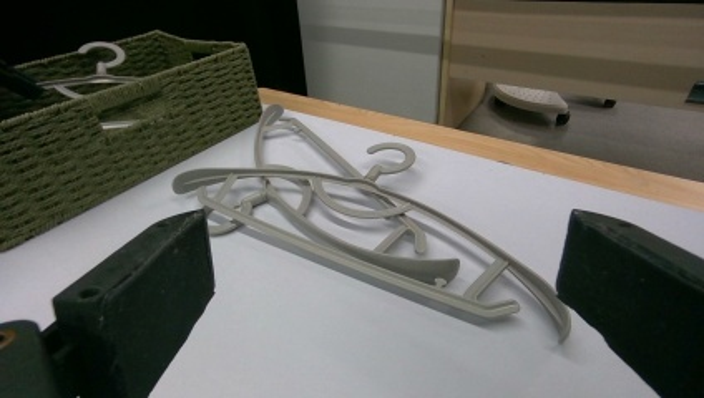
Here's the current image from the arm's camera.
Q: depth from camera for the surface at (301,143)
A rough figure will do.
A: 0.52 m
Q: Measure the straight-line distance from the surface at (132,24) to the surface at (568,37). A rough figure will do.
A: 1.40 m
Q: Work out which of the surface at (132,24) and the surface at (17,284) is closer to the camera.
A: the surface at (17,284)
Q: Work out how far the surface at (118,239) is from the camera's viewpoint. A rough figure will do.
A: 0.38 m
Q: depth of the surface at (568,37)
A rough figure will do.
A: 1.20 m
Q: Between the surface at (266,305) and the surface at (118,239), what's the distance? A rough figure will do.
A: 0.20 m
Q: Can you tell how far the surface at (266,305) is from the camera? A rough figure will do.
A: 0.30 m
Q: What is the true 3D distance from the surface at (465,310) to the surface at (301,143)? A rough figure will do.
A: 0.34 m
